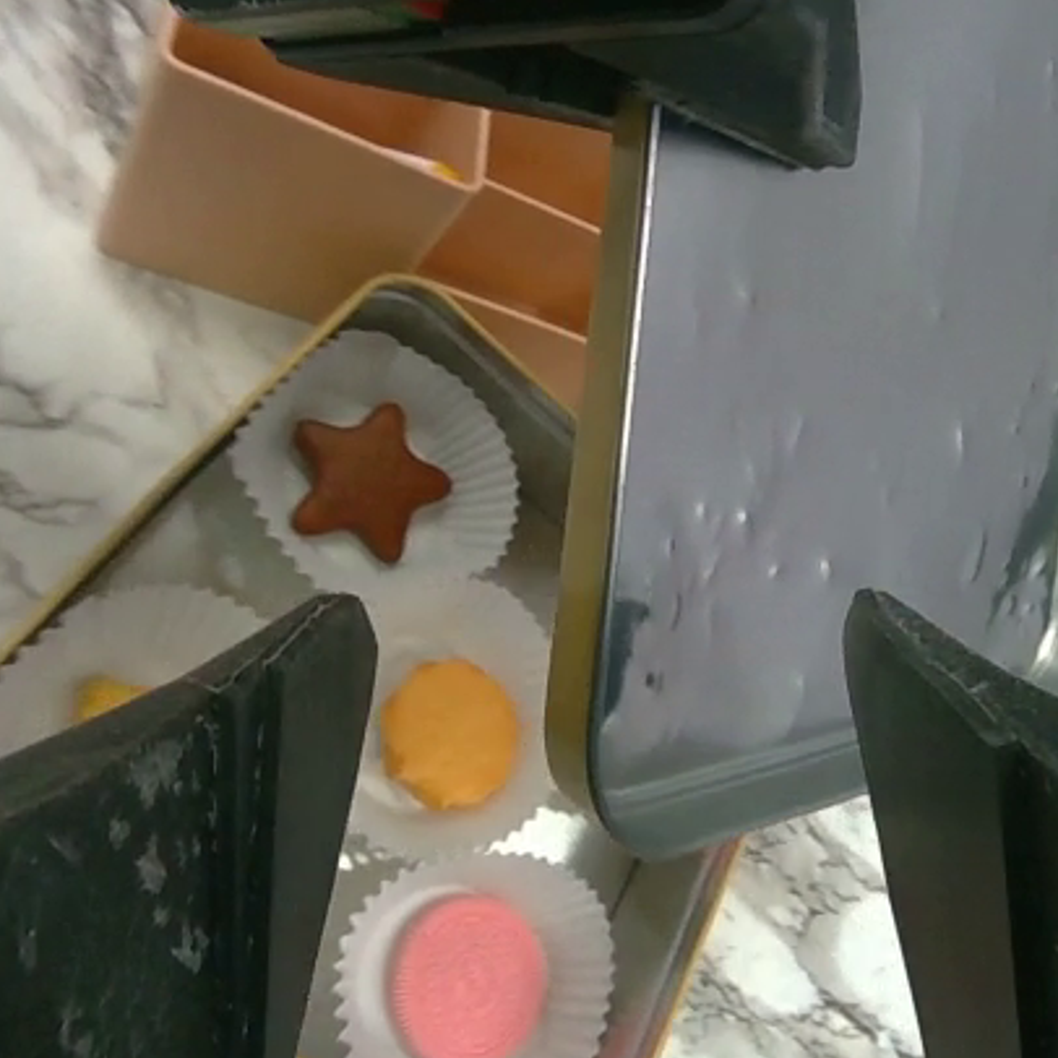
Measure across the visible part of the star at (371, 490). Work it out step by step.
Real size: about 4.2 cm
Opposite edges: (371, 413), (371, 551)
Apparent size = 551 - 413 = 138 px
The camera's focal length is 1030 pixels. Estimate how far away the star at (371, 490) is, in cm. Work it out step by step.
Distance = focal length * real size / apparent size = 1030 * 4.2 / 138 = 31.3 cm
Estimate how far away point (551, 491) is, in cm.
33.1
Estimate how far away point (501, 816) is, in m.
0.286
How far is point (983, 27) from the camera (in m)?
0.199
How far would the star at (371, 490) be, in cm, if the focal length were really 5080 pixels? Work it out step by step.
Distance = focal length * real size / apparent size = 5080 * 4.2 / 138 = 154.6 cm
